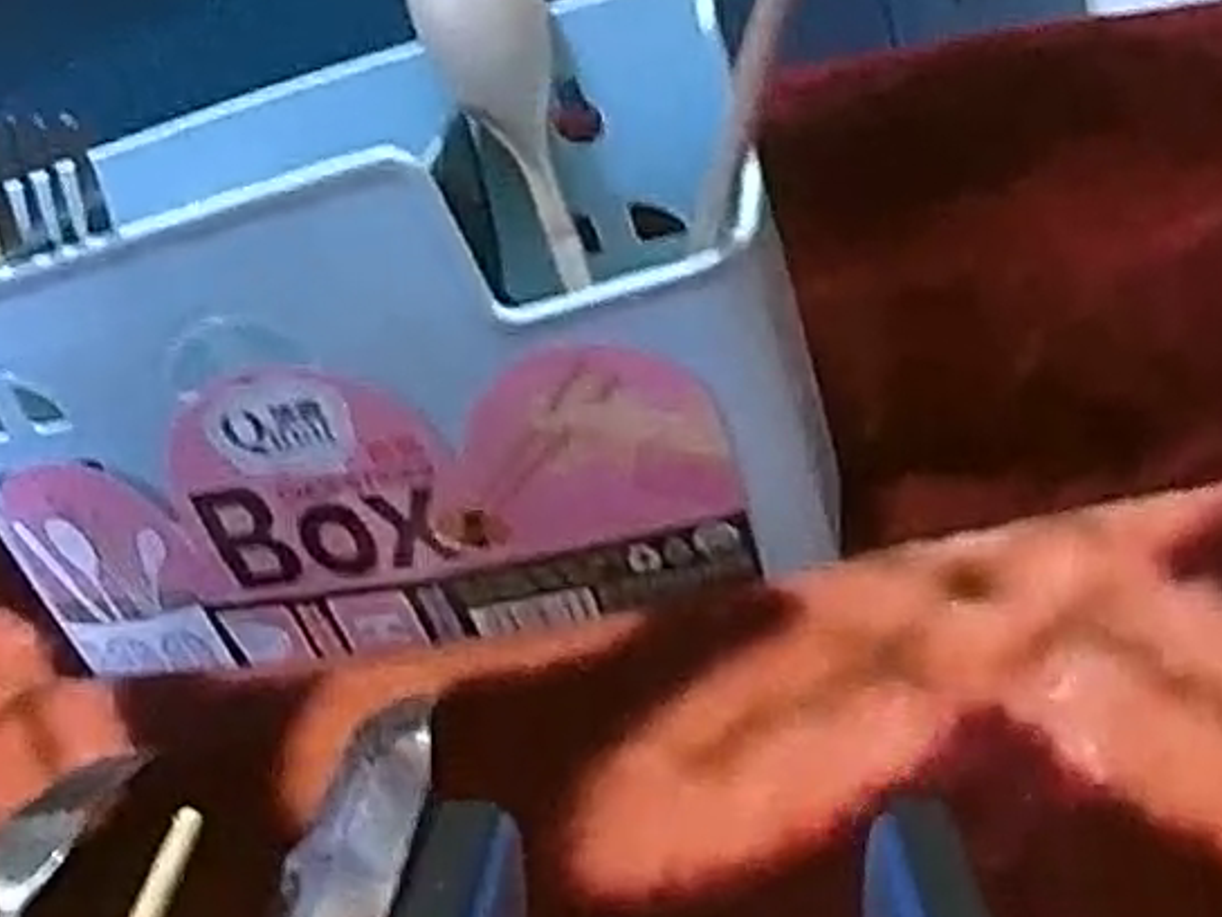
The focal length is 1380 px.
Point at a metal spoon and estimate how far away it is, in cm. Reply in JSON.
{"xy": [50, 823], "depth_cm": 24.8}
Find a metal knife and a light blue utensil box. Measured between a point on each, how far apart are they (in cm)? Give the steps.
Metal knife: at (349, 864), depth ≈ 22.7 cm
Light blue utensil box: at (250, 428), depth ≈ 25.6 cm
Gap across the image ≈ 8.0 cm
Depth gap = 25.6 - 22.7 = 2.9 cm
Distance = √(gap across the image² + depth gap²) = √(8.0² + 2.9²) = 8.5 cm
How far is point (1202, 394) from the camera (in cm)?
29.6
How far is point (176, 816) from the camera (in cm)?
25.3
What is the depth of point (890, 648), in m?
0.238
